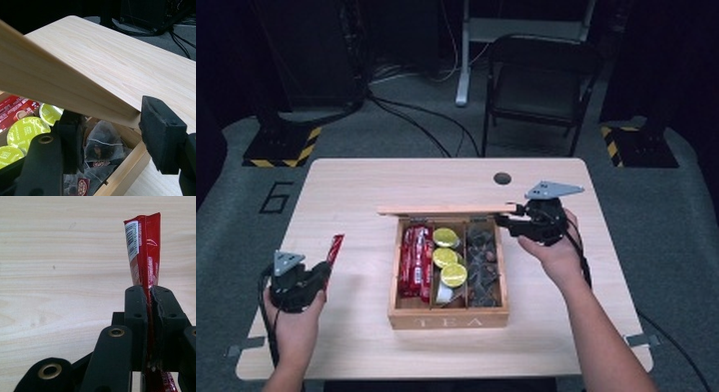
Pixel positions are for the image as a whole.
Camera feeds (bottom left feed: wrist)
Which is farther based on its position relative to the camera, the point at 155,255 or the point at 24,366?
the point at 24,366

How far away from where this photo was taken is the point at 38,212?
11.74 inches

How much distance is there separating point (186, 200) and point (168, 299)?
0.326m

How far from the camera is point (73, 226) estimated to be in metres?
0.281

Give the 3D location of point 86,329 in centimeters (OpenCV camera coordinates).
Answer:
(-1.0, 3.3, 18.8)

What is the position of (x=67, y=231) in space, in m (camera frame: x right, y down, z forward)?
(-0.040, -0.085, 0.275)

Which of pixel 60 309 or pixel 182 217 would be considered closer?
pixel 60 309

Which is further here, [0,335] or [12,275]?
[12,275]

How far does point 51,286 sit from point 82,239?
0.275 feet

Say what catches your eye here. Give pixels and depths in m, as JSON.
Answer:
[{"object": "red sachet", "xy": [144, 252], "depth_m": 0.109}]

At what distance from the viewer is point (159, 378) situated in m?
0.084

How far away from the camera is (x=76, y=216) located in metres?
0.296

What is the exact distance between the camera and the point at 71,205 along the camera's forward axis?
12.30 inches

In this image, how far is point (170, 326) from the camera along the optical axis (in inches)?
2.86

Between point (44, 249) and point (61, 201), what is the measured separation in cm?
11.0

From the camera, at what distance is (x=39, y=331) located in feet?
0.617

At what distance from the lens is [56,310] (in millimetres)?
201
